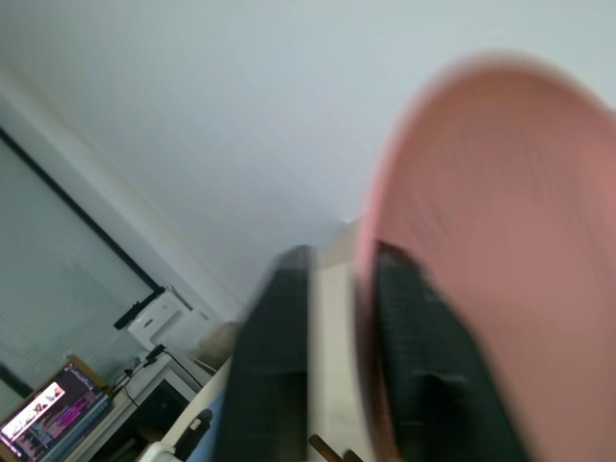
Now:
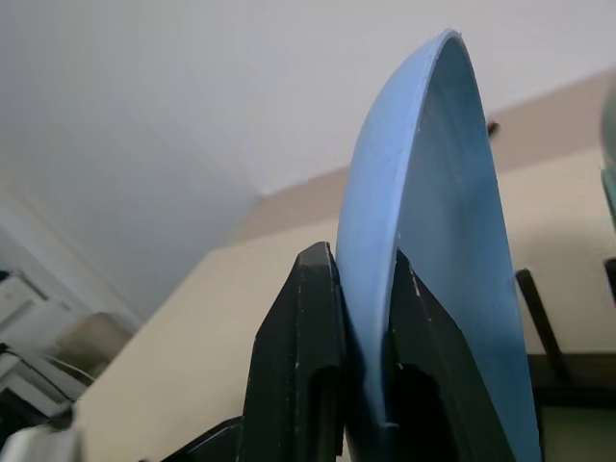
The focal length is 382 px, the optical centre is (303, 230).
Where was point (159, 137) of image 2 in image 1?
[262, 181]
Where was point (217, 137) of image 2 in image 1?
[306, 179]
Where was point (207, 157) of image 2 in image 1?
[300, 196]
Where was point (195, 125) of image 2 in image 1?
[289, 171]
